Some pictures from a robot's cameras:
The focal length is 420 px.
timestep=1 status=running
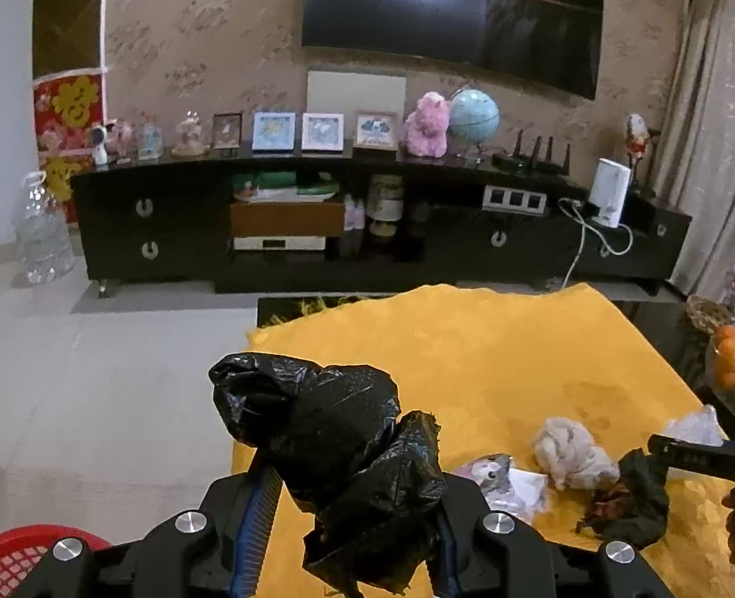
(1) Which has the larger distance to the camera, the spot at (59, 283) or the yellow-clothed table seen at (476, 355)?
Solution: the spot at (59, 283)
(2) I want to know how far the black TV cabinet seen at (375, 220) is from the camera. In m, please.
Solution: 1.46 m
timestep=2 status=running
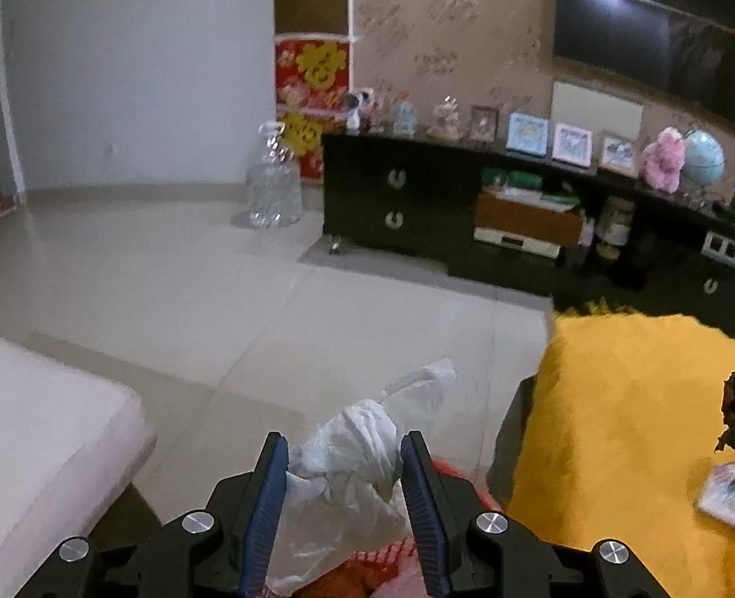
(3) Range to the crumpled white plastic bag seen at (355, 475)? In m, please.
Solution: 0.11 m
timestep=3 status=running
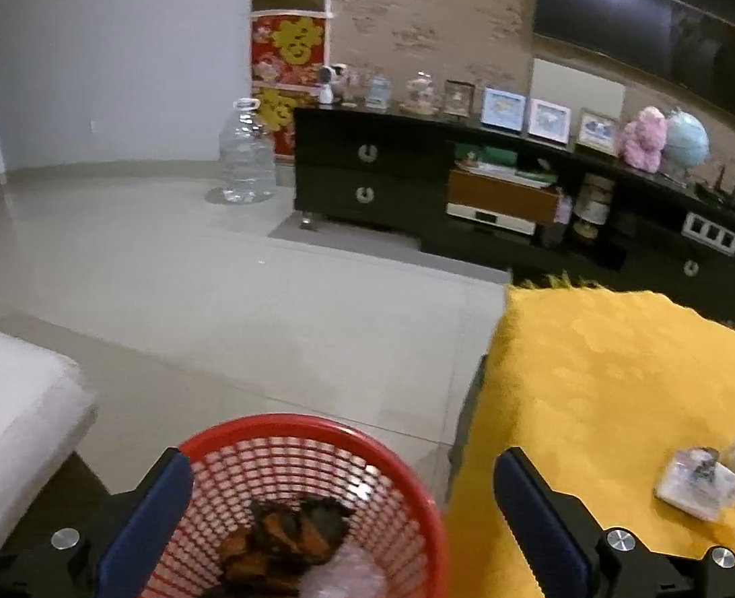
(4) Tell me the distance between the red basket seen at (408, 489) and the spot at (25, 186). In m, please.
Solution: 3.14 m
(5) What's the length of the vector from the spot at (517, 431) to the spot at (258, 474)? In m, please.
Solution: 0.21 m
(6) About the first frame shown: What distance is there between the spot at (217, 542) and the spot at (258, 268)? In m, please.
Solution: 1.24 m
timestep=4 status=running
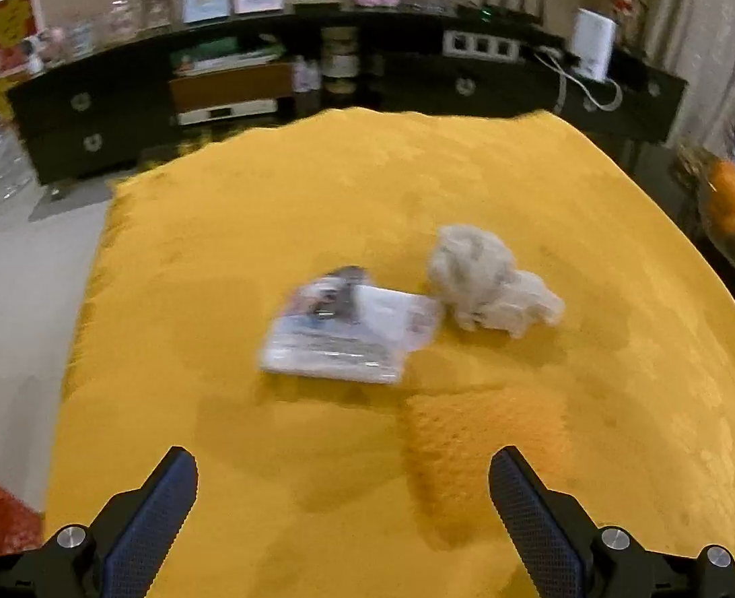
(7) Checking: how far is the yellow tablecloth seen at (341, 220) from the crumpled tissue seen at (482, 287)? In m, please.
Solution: 0.13 m
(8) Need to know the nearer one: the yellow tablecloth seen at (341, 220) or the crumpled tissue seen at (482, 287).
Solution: the crumpled tissue
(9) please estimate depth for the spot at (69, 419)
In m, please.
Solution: 0.18 m
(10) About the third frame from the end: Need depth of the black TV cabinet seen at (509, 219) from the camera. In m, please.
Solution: 1.26 m
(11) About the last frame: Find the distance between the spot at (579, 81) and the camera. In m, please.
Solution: 1.09 m
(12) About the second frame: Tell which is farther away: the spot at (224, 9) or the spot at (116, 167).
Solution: the spot at (116, 167)
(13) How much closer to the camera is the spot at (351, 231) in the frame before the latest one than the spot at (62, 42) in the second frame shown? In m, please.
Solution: 0.24 m
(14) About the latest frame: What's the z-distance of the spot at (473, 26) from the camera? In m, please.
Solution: 0.98 m
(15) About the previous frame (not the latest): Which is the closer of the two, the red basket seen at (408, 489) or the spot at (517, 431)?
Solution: the red basket seen at (408, 489)
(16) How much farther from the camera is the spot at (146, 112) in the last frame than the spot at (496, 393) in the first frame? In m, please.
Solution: 0.58 m
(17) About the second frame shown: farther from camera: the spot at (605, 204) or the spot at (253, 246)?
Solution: the spot at (253, 246)
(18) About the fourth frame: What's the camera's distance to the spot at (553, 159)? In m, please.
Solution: 0.42 m
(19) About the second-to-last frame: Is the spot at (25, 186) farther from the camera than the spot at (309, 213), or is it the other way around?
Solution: the spot at (25, 186)
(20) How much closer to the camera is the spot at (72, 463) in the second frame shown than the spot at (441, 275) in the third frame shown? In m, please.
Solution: 1.00 m
